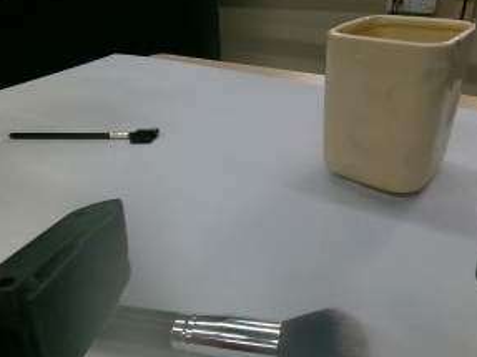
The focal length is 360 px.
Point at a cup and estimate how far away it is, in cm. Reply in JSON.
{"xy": [398, 57], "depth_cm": 21.1}
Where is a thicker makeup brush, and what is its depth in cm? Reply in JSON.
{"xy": [314, 346], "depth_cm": 14.7}
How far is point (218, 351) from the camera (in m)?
0.163
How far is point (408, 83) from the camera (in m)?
0.215
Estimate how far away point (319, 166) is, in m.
0.305
